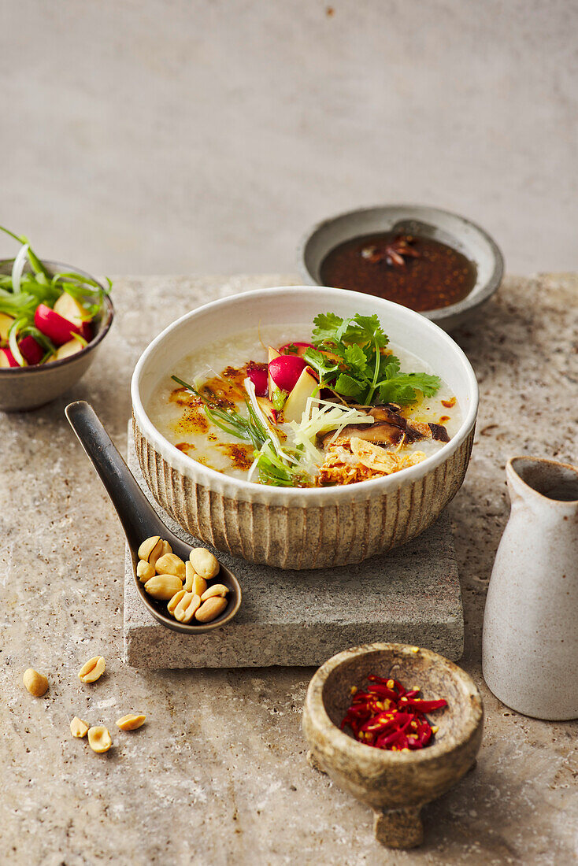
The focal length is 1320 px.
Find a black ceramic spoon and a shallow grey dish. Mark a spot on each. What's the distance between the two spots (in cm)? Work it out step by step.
Black ceramic spoon: at (140, 514), depth ~ 56.5 cm
Shallow grey dish: at (416, 227), depth ~ 79.7 cm
Offset in the image plane ~ 21.3 cm
Depth offset = 79.7 - 56.5 = 23.2 cm
Total distance = sqrt(offset in the image plane**2 + depth offset**2) = sqrt(21.3**2 + 23.2**2) = 31.5 cm
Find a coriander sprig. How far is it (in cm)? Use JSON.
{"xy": [363, 363], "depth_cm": 56.7}
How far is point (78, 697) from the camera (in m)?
0.54
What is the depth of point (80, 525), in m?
0.62
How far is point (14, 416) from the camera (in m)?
0.69
